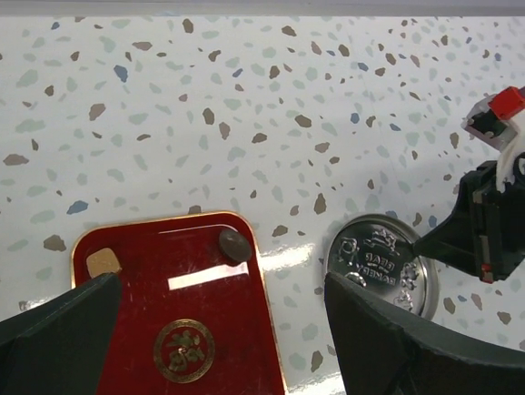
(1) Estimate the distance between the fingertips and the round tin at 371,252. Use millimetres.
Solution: 287
